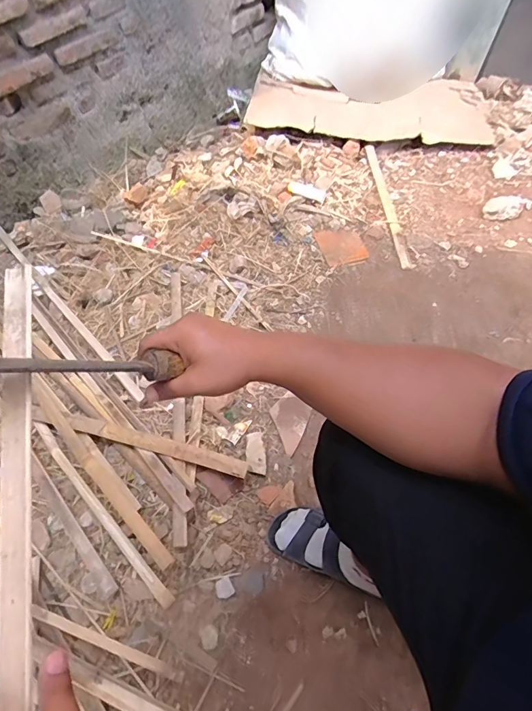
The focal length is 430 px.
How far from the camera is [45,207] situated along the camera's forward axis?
4.533ft

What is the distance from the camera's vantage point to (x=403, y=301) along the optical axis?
1.14 meters

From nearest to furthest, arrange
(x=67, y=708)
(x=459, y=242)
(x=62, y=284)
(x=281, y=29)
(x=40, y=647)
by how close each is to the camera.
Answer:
1. (x=67, y=708)
2. (x=40, y=647)
3. (x=62, y=284)
4. (x=459, y=242)
5. (x=281, y=29)

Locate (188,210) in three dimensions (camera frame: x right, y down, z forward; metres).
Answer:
(-0.246, -0.448, 1.350)

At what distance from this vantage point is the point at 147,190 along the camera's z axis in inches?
56.95

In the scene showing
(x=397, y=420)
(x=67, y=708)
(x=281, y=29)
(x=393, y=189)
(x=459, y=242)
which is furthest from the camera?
(x=281, y=29)

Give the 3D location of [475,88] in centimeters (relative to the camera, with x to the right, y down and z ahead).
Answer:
(83.4, -106.4, 184.5)

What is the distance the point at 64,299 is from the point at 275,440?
704mm

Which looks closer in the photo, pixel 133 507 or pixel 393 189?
pixel 133 507

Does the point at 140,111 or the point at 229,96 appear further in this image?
the point at 229,96

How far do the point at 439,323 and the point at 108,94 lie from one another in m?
1.29

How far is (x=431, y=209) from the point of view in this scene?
141.8cm

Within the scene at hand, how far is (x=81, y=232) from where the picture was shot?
1278mm

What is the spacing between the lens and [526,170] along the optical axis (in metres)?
1.56

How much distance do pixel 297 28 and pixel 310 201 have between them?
2.665 ft

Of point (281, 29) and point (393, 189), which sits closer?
point (393, 189)

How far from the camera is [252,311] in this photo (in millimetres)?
1124

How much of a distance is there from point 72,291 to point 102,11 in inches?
35.12

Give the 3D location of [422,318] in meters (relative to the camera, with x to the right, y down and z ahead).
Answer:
(0.398, -0.091, 1.125)

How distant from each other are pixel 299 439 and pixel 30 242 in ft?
3.36

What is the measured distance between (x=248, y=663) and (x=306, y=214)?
1184mm

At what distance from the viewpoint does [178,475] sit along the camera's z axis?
82.1 centimetres

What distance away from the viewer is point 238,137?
163.2 cm
